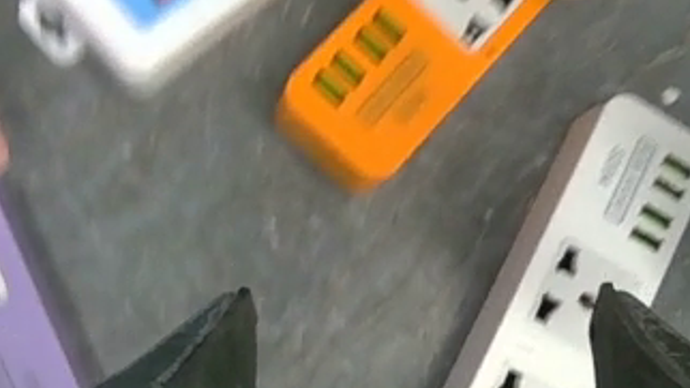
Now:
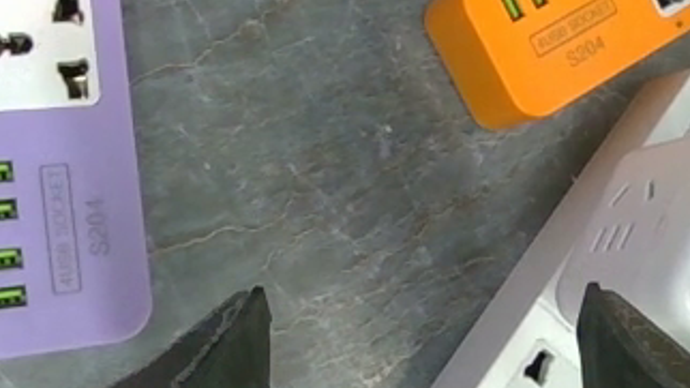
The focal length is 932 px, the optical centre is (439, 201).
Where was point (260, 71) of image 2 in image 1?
[148, 212]
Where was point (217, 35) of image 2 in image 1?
[102, 194]
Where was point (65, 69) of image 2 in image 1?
out of view
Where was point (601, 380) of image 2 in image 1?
on the gripper
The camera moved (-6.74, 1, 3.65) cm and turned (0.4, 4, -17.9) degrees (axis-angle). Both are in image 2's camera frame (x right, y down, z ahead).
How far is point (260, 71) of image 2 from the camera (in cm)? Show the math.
Match in image 1: (148, 212)
Lens distortion: small
With the camera's turn undone = (148, 212) rotated by (-0.4, -4, 17.9) degrees = (86, 116)
Shift in x = 86 - 260 = -174 px
Pixels from centre = 86 - 439 = -353 px
Depth = (focal length * move right - pixels from centre * move ahead) / shift = (932 * (-6.74) - (-353) * 3.65) / (-174) = (-6281.68 - (-1288.45)) / (-174) = -4993.23 / (-174) = 28.7 cm
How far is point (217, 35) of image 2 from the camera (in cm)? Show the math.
Match in image 1: (102, 194)
Lens distortion: small
With the camera's turn undone = (102, 194) rotated by (-0.4, -4, 17.9) degrees = (46, 84)
Shift in x = 46 - 217 = -171 px
Pixels from centre = 46 - 439 = -393 px
Depth = (focal length * move right - pixels from centre * move ahead) / shift = (932 * (-6.74) - (-393) * 3.65) / (-171) = (-6281.68 - (-1434.45)) / (-171) = -4847.23 / (-171) = 28.3 cm
